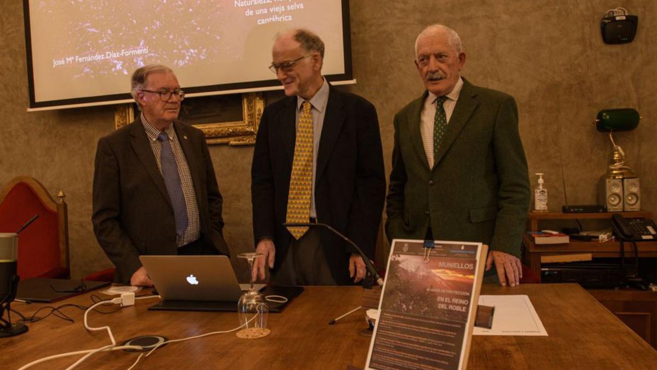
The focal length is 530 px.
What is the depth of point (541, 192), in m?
2.965
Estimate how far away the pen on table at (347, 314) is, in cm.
140.1
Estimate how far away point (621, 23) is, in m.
2.957
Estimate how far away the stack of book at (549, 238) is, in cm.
275.0
